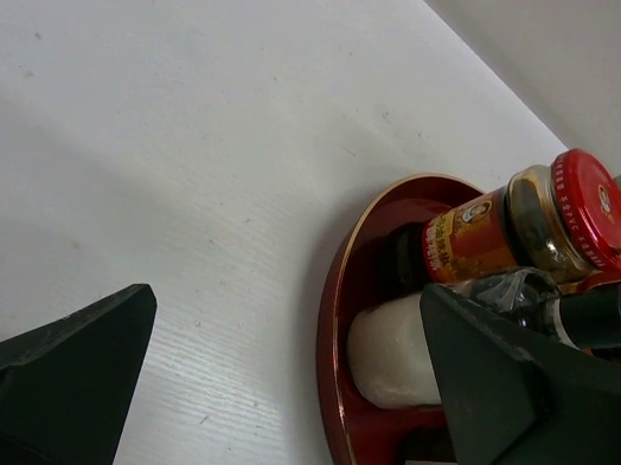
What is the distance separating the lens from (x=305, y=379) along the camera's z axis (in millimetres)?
255

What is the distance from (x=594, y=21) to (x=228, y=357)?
0.548 metres

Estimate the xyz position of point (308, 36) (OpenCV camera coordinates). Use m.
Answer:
(-0.001, -0.153, 0.363)

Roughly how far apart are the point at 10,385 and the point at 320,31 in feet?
1.176

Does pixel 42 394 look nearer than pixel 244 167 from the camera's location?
Yes

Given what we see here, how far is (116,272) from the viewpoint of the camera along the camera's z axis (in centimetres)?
21.2

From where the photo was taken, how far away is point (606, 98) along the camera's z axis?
0.593m

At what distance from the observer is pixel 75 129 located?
0.730 ft

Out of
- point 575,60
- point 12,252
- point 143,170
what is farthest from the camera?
point 575,60

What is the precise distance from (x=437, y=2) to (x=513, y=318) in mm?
459

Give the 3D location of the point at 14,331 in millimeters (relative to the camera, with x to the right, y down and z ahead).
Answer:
(-118, 40, 179)

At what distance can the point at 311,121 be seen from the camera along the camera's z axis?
0.331 metres

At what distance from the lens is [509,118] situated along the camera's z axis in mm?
549

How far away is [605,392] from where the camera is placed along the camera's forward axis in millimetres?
62

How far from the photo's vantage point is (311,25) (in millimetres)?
370

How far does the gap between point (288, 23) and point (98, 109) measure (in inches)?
7.05

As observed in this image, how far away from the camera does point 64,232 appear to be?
204 millimetres

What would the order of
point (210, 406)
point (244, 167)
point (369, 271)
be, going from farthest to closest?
1. point (369, 271)
2. point (244, 167)
3. point (210, 406)

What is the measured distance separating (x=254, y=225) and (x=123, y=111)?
93 millimetres

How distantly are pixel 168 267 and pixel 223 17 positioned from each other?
0.184 metres

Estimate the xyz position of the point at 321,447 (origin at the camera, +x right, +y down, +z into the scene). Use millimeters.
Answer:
(6, 117, 246)

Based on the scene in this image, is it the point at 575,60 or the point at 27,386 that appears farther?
the point at 575,60
